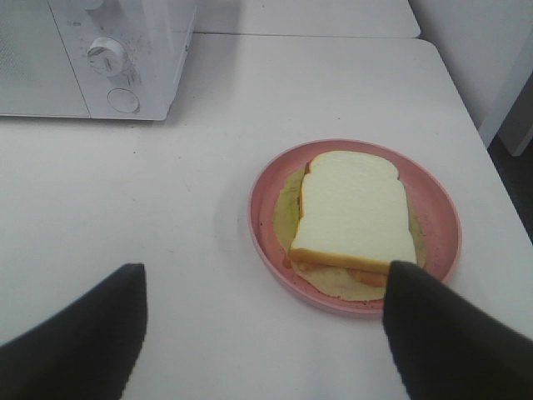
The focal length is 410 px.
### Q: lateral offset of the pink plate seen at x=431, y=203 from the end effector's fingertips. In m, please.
Roughly 0.176 m to the right for the pink plate seen at x=431, y=203.

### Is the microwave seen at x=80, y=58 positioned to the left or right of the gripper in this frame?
For the microwave seen at x=80, y=58, it's left.

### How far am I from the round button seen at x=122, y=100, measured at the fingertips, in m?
About 0.432 m from the round button seen at x=122, y=100.

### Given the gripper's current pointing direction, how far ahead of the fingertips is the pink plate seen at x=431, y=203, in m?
0.289 m.

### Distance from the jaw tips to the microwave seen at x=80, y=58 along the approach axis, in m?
I'd say 0.376 m.

